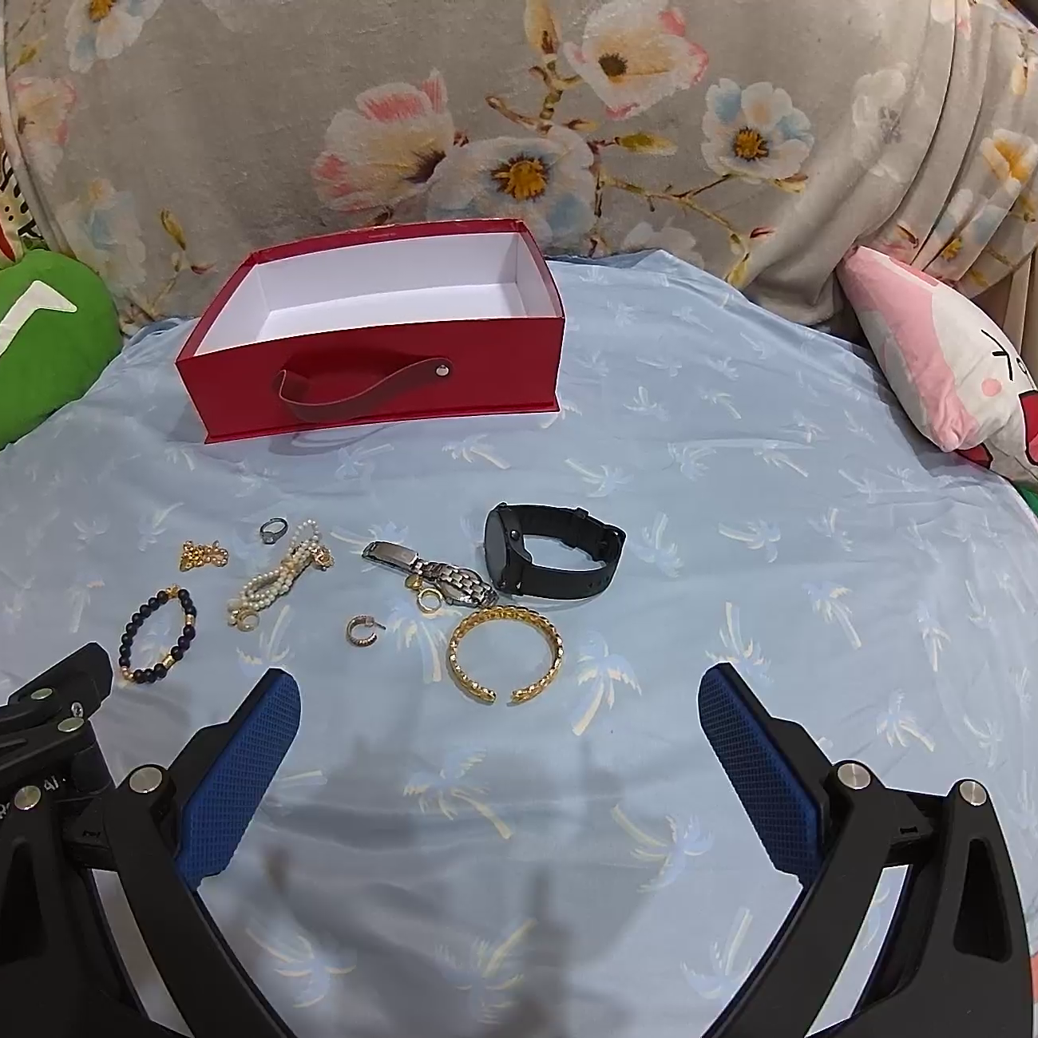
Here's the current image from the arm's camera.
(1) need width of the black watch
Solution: Roughly 8.2 centimetres.
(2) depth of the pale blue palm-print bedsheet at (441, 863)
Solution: Roughly 17.9 centimetres.
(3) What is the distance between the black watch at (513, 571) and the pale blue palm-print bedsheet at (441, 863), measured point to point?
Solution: Roughly 15.5 centimetres.
